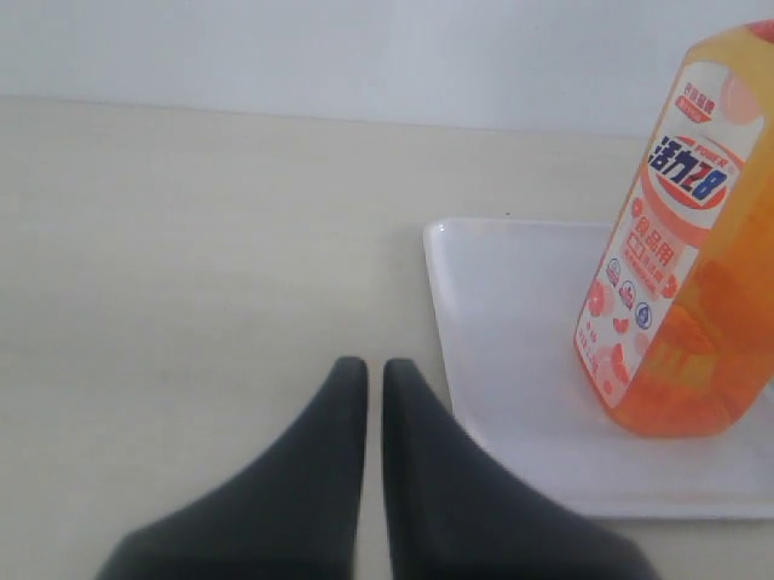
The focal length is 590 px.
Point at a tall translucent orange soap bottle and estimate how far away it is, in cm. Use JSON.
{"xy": [675, 329], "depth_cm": 28.7}
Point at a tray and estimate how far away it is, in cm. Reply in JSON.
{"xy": [509, 280], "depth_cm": 43.3}
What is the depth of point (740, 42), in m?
0.24
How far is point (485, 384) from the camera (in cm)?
34.9
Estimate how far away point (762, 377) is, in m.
0.30
